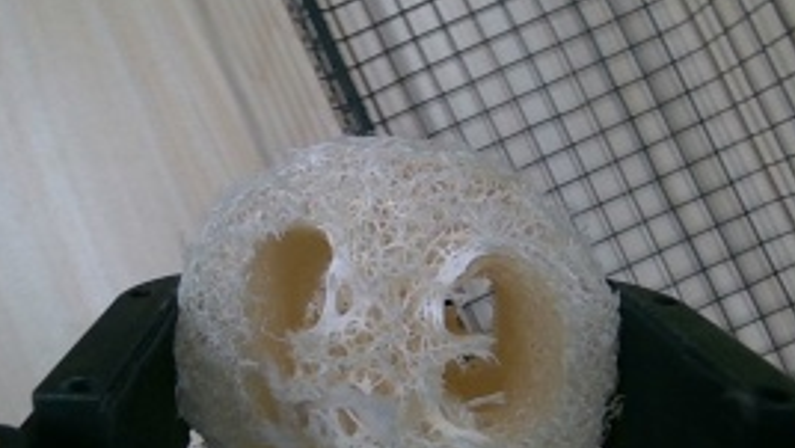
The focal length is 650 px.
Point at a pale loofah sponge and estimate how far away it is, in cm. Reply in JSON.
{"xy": [393, 402], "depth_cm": 7.9}
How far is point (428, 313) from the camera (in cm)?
8.0
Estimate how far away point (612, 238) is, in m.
0.252
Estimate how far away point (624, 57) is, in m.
0.256
